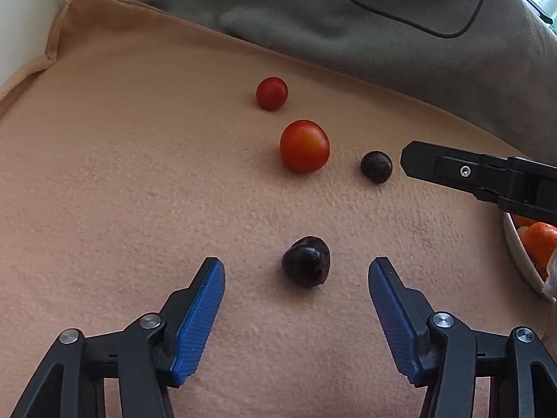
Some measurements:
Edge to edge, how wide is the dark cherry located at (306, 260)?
~24 millimeters

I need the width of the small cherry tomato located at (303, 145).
~31 millimeters

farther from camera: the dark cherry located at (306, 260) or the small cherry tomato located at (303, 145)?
the small cherry tomato

